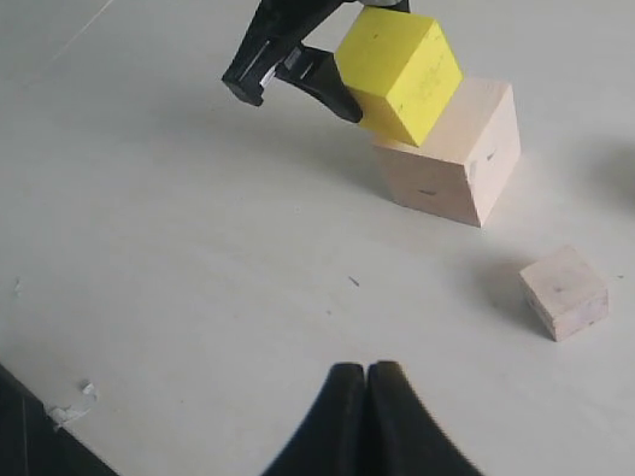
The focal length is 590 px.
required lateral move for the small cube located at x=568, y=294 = right
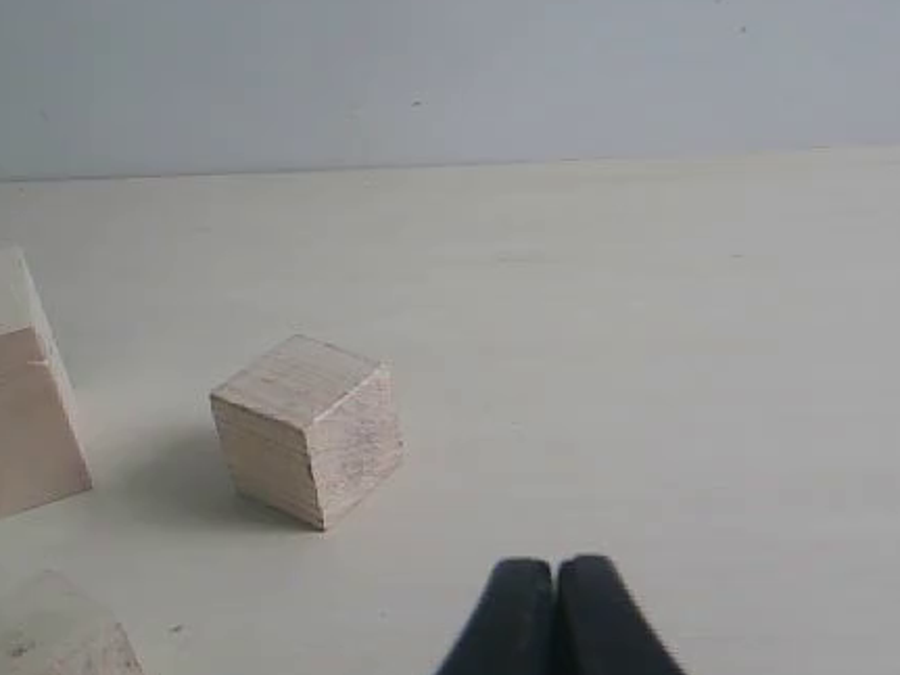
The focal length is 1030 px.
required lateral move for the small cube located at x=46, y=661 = left
